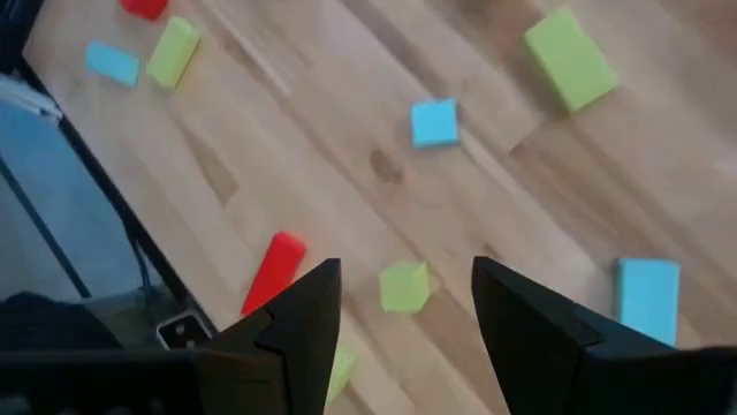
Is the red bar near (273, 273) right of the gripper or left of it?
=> left
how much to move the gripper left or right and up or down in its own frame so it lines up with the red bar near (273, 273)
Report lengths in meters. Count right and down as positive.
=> -0.102, 0.115
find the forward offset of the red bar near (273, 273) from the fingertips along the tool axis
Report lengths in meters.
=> 0.195
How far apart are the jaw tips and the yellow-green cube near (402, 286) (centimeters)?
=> 16.6
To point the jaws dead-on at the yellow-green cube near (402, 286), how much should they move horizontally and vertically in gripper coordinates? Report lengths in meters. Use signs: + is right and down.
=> 0.009, 0.092
